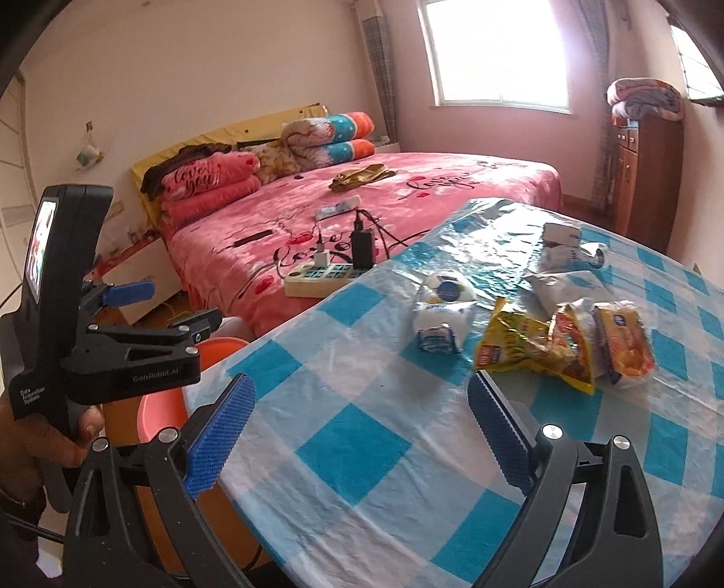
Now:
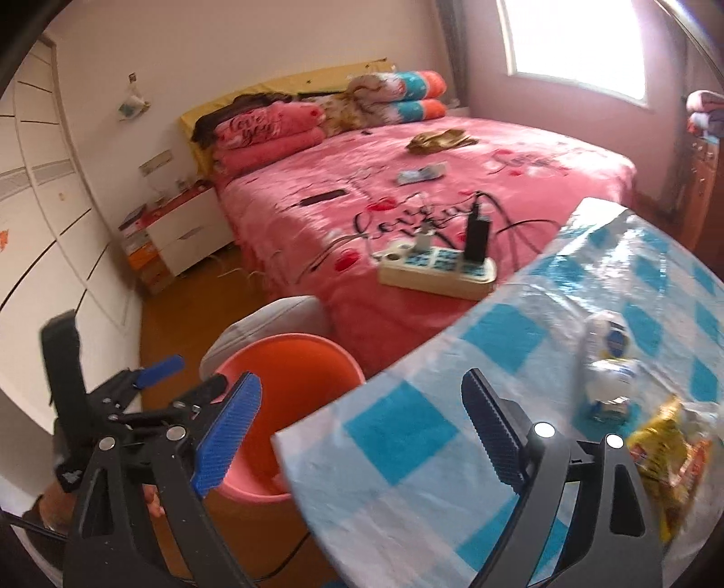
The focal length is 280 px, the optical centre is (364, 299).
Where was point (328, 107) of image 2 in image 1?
[263, 155]
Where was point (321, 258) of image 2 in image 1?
[246, 287]
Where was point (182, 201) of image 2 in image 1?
[134, 251]
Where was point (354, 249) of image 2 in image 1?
[271, 275]
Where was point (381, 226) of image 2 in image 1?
[296, 255]
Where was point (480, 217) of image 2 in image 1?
[362, 230]
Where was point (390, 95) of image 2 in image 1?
[320, 138]
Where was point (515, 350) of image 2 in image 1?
[355, 310]
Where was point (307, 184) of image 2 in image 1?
[241, 228]
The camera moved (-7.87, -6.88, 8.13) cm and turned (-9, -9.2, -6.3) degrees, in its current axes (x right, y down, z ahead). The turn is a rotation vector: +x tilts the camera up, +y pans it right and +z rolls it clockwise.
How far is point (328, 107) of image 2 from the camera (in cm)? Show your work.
Same point in image 1: (263, 155)
Lens distortion: too large to triangulate
Depth: about 154.7 cm
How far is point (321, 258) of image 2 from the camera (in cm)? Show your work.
Same point in image 1: (246, 287)
Lens distortion: too large to triangulate
Depth: about 54.2 cm
